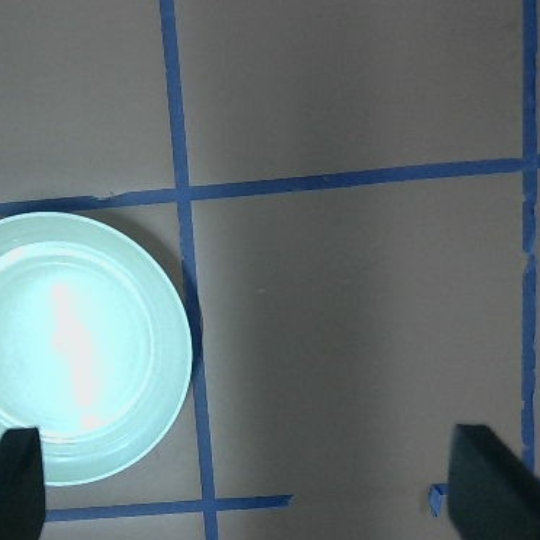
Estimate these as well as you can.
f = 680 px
Sideways distance, fingertips to the plate at x=50, y=324? Tell me briefly. For the plate at x=50, y=324: 12.3 centimeters to the left.
How far must the end effector move forward until its tips are level with the plate at x=50, y=324? Tell me briefly. Around 31.8 centimeters to go.
